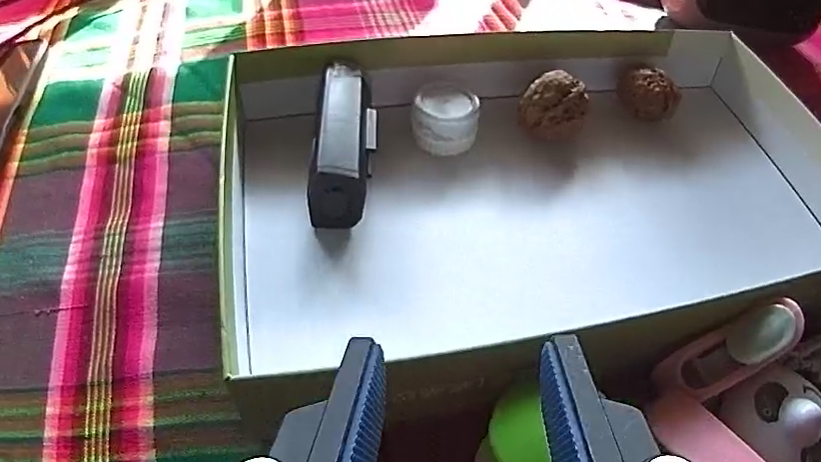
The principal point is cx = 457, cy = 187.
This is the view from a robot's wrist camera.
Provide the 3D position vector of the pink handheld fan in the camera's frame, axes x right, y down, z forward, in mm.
(76, 59, 162)

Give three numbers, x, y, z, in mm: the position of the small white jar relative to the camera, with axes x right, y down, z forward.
(-6, -31, 235)

